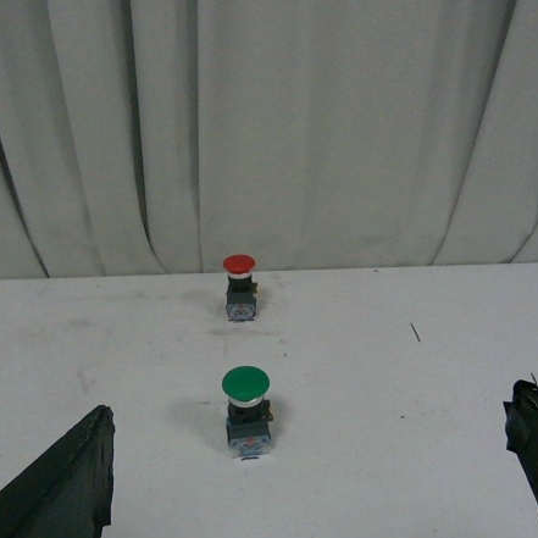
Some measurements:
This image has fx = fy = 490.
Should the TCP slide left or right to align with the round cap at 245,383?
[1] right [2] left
[2] left

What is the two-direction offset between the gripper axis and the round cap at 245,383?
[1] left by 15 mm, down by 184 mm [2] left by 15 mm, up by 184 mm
[1] left by 15 mm, down by 184 mm

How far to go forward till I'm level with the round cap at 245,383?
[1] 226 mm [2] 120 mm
[1] 226 mm

